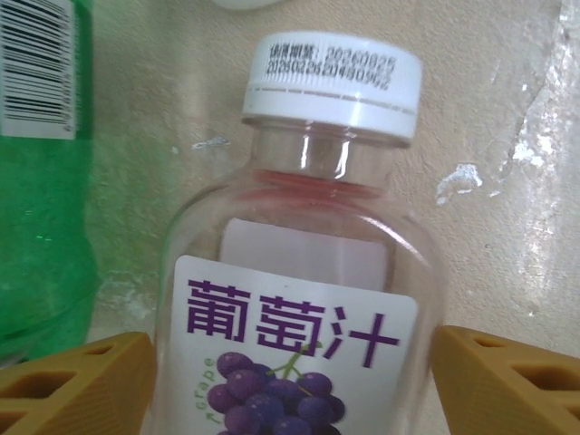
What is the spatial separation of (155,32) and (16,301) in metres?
0.084

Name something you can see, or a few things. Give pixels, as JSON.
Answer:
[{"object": "clear grape-juice bottle", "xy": [299, 299]}]

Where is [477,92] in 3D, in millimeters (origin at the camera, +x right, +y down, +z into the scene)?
(55, -35, 101)

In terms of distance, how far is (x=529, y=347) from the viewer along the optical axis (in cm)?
7.6

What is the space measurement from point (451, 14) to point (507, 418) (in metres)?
0.099

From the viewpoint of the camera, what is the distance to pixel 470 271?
0.365 feet

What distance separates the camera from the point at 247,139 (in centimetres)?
11.1

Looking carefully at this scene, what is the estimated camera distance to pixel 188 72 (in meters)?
0.109

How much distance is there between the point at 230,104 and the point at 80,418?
0.285ft

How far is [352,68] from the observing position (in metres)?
0.066

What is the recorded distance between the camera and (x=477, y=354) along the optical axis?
7.3 centimetres

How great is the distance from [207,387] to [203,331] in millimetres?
16

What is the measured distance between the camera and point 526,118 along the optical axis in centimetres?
10.1

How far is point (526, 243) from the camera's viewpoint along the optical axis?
0.108 meters

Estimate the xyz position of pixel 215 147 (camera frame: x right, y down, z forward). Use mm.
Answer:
(-23, -22, 113)

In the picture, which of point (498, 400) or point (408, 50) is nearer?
point (498, 400)
